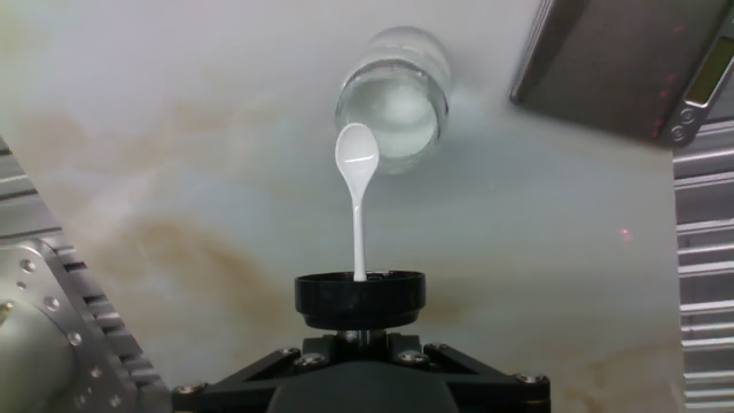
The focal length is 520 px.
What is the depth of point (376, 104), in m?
0.282
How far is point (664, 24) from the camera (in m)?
0.313
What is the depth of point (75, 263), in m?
0.497
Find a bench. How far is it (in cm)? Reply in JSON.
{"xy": [207, 149], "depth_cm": 41.5}
